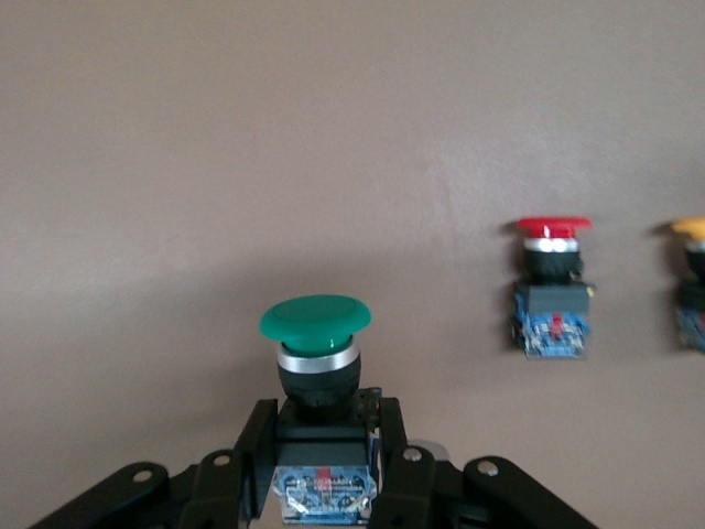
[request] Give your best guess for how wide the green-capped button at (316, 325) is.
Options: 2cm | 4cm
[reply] 4cm
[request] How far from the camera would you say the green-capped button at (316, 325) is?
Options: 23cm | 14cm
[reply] 14cm
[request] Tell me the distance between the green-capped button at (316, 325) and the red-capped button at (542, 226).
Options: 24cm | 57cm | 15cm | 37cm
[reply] 15cm
